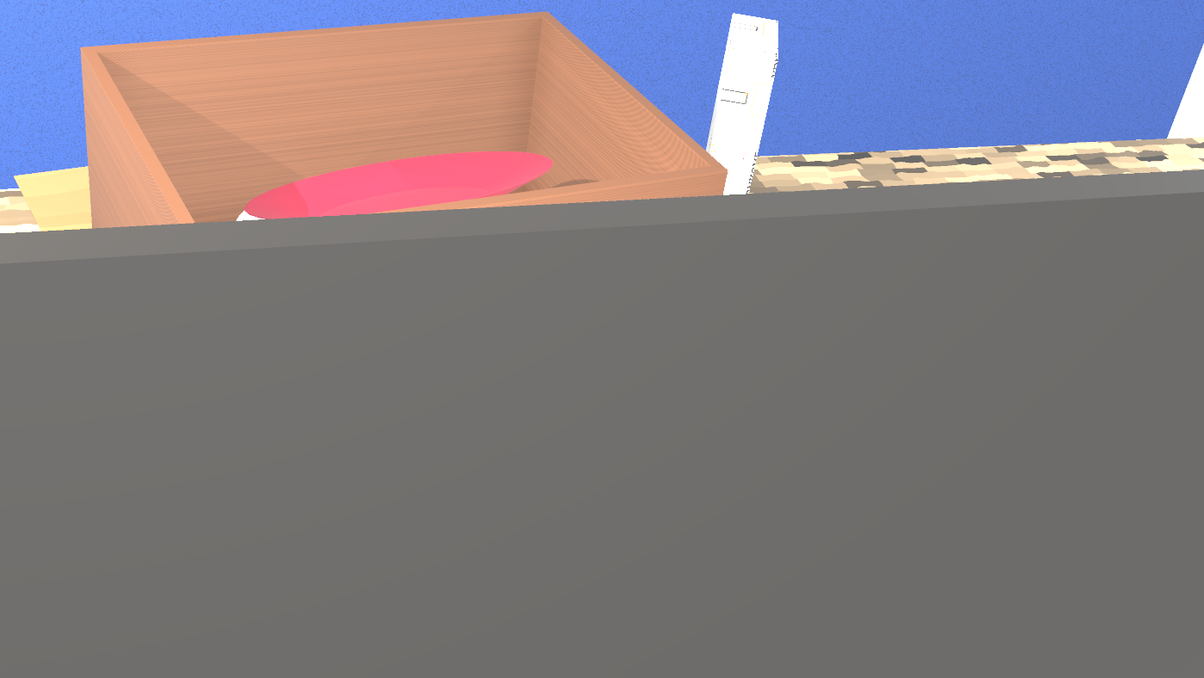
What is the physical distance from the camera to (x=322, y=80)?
1.231 m

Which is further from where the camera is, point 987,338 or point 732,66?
point 732,66

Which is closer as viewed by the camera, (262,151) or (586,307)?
(586,307)

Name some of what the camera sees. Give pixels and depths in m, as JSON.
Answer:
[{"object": "box", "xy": [743, 98], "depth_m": 1.290}]

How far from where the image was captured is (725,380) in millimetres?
647

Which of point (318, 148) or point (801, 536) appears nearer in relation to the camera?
point (801, 536)

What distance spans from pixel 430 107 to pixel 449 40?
2.52 inches

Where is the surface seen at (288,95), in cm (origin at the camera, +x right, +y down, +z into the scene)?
(-25.9, -20.1, 122.4)

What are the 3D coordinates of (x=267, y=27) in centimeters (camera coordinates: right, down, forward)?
(-35.6, -33.2, 158.2)

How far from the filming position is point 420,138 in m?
1.310

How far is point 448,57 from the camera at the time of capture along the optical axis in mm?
1278

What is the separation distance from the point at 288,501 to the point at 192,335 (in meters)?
0.093

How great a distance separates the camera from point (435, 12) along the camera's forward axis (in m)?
1.637

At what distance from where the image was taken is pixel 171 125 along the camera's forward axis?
118.8cm

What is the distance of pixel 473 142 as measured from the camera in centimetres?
134.0

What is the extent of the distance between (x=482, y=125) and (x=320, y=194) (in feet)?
0.601

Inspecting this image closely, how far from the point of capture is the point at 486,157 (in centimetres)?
125.2

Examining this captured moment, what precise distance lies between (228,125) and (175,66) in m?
0.069
